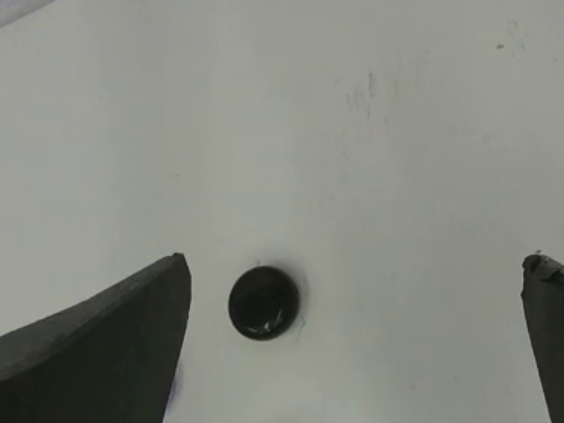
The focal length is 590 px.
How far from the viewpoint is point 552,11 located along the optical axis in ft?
1.231

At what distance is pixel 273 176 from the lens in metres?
0.435

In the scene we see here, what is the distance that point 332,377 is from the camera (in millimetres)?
369

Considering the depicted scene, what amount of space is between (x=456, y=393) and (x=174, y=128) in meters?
0.301

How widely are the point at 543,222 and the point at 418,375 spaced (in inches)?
4.70

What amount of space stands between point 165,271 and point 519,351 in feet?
0.839

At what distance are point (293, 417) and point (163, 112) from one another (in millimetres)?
270

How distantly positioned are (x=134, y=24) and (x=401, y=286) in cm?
35.4

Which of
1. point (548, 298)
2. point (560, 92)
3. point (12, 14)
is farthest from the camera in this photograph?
point (12, 14)

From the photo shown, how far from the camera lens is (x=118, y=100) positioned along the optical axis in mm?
532

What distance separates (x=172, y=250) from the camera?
0.455 meters

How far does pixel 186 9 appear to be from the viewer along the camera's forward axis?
0.530m

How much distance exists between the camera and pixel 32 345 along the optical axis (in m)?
0.094

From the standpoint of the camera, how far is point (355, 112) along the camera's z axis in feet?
1.380

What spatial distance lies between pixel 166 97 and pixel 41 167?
13.4 centimetres

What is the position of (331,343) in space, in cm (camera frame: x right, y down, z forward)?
(3.2, 8.5, 37.6)

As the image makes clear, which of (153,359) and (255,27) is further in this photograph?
(255,27)

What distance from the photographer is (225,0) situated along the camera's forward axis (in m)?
0.513

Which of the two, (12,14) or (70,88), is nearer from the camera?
(70,88)

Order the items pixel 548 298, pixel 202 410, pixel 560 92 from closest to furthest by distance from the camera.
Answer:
pixel 548 298, pixel 560 92, pixel 202 410

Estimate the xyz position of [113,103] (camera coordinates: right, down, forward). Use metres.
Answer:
(-0.144, -0.095, 0.533)

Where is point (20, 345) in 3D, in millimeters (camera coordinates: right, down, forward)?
(-39, 20, 95)

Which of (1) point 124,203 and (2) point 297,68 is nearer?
(2) point 297,68
